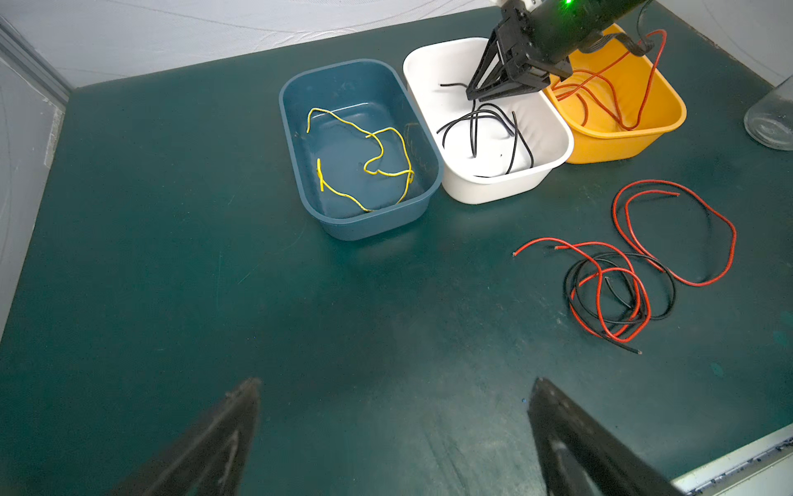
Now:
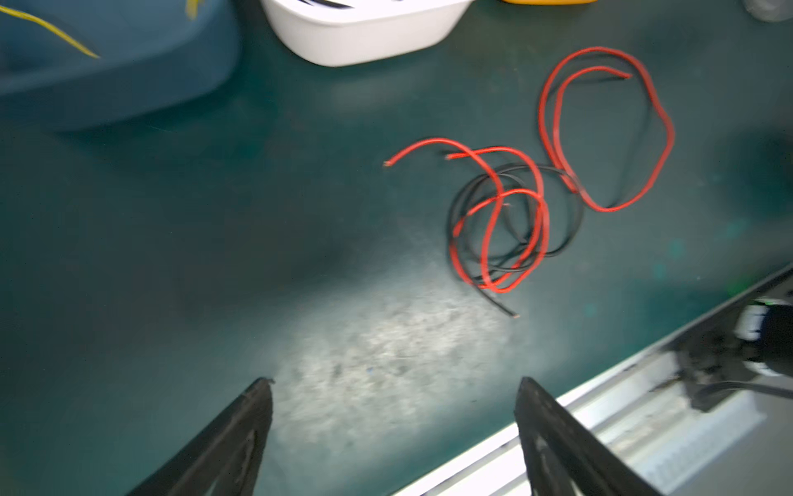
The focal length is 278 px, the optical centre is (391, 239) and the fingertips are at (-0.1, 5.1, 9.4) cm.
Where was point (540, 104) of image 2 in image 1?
[613, 216]
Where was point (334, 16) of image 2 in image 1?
[485, 180]
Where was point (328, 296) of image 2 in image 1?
[487, 340]
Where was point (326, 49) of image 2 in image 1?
[474, 195]
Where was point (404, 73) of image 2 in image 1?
[515, 204]
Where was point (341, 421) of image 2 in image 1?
[508, 444]
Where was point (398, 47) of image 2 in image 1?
[512, 191]
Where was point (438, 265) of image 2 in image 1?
[563, 321]
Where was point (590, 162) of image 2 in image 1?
[669, 251]
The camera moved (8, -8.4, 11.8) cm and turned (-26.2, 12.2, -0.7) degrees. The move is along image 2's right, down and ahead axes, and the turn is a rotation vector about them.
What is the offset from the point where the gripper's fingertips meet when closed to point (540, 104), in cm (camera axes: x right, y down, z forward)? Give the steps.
In image 1: (613, 216)
Lens distortion: small, but non-square pixels can throw off triangulation
Estimated depth ≈ 24.3 cm
Right of the camera ≈ 13.0 cm
Down from the camera ≈ -11.0 cm
Offset = (right, down, depth) - fingertips = (13.0, -11.0, 24.3) - (-0.1, 5.1, 9.4) = (13.1, -16.1, 14.9) cm
Would closing now pinch that exact spot? no
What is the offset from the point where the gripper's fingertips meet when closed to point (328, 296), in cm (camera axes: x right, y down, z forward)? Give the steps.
In image 1: (487, 340)
Lens distortion: small
Without the rotation = (487, 340) rotated by (26.2, -12.2, 0.7) degrees = (420, 207)
Disparity in x = 420 - 328 = 92 px
Pixels from centre = 420 - 391 = 29 px
Depth = (focal length * move right - pixels from centre * move ahead) / disparity = (278 * 8 - 29 * 11.8) / 92 = (2224 - 342.2) / 92 = 1881.8 / 92 = 20.5 cm
Right of the camera ≈ -4.6 cm
Down from the camera ≈ 3.9 cm
Offset = (right, down, depth) - fingertips = (-4.6, 3.9, 20.5) - (-0.1, 5.1, 9.4) = (-4.5, -1.2, 11.1) cm
Would closing now pinch that exact spot? no
